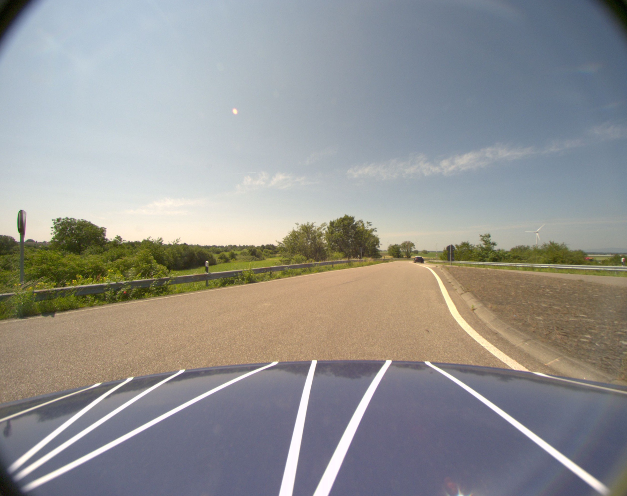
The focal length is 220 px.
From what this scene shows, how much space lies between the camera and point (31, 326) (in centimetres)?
512

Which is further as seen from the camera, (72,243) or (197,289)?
(72,243)

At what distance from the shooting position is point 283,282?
452 inches

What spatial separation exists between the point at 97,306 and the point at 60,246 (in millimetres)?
77592

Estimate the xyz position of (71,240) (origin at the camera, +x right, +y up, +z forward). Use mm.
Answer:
(-57255, 2437, 51879)

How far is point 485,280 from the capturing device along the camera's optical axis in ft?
33.4

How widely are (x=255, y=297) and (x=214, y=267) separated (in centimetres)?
6618

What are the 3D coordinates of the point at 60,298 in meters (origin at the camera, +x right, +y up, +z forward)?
(-6.96, -1.32, 6.02)

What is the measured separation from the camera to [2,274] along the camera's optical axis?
864 cm

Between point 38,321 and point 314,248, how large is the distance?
68.1ft

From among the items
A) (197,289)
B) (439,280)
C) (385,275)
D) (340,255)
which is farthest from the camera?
(340,255)

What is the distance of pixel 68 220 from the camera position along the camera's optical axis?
54.4 m

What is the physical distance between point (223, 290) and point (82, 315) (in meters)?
4.14

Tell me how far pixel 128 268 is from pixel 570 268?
31271mm

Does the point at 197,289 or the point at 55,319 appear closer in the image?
the point at 55,319

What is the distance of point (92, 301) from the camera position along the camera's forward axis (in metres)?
6.62

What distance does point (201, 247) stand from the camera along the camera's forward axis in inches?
3002

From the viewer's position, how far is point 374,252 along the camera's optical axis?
202 feet

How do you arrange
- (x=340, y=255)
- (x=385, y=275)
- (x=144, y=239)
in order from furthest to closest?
(x=144, y=239) → (x=340, y=255) → (x=385, y=275)

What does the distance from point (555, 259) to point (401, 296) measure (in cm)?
2761

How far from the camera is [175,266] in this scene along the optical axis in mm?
60456

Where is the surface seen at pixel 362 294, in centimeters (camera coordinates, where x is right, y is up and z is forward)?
(173, -158, 795)

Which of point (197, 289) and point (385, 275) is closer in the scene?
point (197, 289)
